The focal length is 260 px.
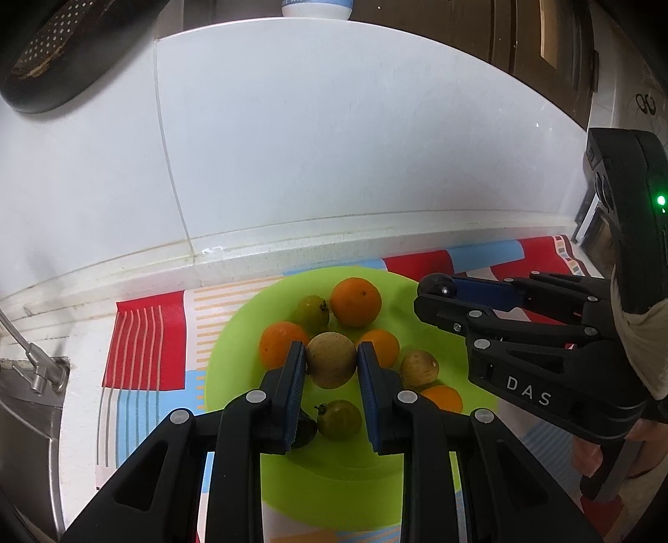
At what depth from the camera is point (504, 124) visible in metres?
0.198

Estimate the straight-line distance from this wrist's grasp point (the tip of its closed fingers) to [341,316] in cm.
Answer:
6.9

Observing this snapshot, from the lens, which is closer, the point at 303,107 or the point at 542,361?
the point at 542,361

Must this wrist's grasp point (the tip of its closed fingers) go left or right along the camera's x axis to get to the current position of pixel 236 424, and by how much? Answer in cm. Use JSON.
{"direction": "left", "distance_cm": 2.7}

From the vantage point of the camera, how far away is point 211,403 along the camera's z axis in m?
0.145

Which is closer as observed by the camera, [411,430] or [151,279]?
[411,430]

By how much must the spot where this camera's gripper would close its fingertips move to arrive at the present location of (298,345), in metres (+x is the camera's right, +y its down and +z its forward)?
(-0.015, -0.006, -0.013)

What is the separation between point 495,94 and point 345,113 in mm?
173

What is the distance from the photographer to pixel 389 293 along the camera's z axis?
23.0 centimetres

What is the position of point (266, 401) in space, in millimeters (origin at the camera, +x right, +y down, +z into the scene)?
(-21, 39, 76)

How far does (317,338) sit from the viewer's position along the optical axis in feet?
0.392

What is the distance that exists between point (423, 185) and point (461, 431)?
23.3 centimetres

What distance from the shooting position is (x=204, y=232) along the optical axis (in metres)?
0.209

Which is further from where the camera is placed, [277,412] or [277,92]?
[277,92]

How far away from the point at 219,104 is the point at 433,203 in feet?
0.752

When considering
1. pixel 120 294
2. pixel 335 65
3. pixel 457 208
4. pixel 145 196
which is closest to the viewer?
pixel 335 65

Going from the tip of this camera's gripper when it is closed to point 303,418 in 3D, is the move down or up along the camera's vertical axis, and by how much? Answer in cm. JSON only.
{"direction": "down", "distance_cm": 4.4}

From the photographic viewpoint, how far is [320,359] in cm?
11.3

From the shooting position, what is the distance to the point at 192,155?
0.523ft

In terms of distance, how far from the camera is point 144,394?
15.3 centimetres

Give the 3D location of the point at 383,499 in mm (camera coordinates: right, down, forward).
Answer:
(31, 127, 109)

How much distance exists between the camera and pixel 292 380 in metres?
0.091

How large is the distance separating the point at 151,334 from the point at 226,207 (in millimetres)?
136

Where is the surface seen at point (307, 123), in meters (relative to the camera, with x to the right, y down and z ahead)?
(-0.018, -0.123, 0.169)

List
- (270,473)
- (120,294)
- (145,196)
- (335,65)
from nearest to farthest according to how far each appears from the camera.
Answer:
(270,473) < (335,65) < (145,196) < (120,294)

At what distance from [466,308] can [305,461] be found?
0.430ft

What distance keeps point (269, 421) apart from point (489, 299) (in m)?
0.145
